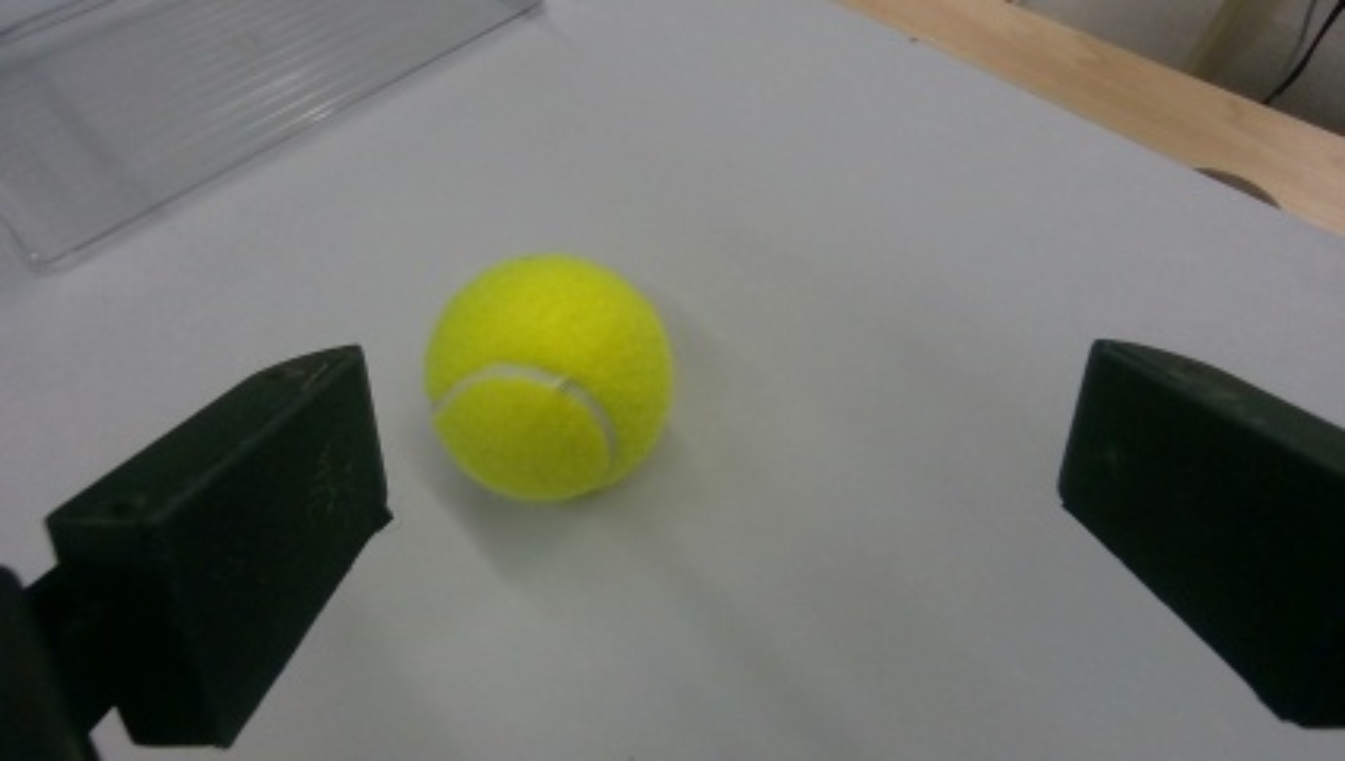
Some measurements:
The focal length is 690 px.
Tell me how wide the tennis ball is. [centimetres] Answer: 6.2
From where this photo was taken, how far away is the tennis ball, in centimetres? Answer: 16.0
